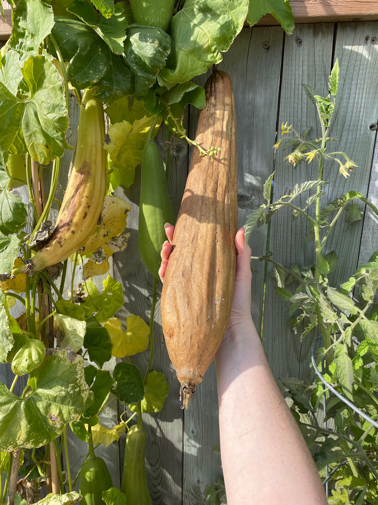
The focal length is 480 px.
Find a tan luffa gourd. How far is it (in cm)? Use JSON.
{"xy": [204, 245], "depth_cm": 61.2}
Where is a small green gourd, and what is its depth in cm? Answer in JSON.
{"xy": [153, 207], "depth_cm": 70.1}
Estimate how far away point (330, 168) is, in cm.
80.5
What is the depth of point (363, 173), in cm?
80.1
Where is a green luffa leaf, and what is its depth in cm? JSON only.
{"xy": [96, 60], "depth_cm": 64.0}
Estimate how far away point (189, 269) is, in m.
0.60
